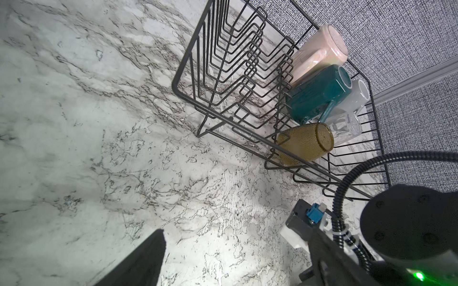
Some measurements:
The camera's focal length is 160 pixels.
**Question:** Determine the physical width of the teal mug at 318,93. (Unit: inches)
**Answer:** roughly 3.2 in

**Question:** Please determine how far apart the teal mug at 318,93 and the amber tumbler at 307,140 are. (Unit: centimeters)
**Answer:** roughly 10.6 cm

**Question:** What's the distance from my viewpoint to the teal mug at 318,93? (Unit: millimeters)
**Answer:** roughly 313 mm

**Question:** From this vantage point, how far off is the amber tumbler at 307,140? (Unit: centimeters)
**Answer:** roughly 27.0 cm

